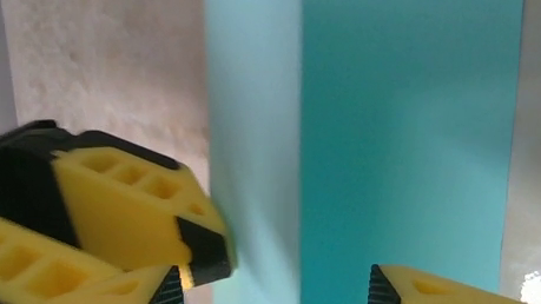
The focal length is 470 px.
Along the gripper's own axes, the thin turquoise-blue paper sheet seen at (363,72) is offset from the fingertips by 1.1 inches to the right, 0.9 inches up and 2.6 inches forward.
